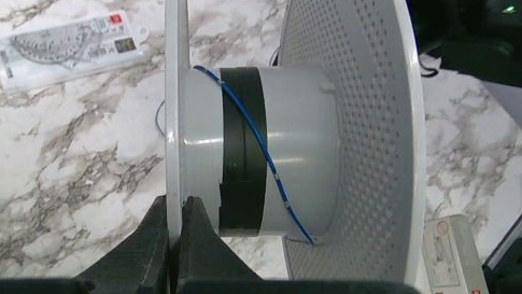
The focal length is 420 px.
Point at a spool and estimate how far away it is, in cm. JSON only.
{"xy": [336, 112], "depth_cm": 16.3}
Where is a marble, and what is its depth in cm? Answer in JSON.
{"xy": [25, 184], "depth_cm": 46.0}
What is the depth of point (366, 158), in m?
0.137
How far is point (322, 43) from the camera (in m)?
0.172
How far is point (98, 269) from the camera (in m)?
0.084
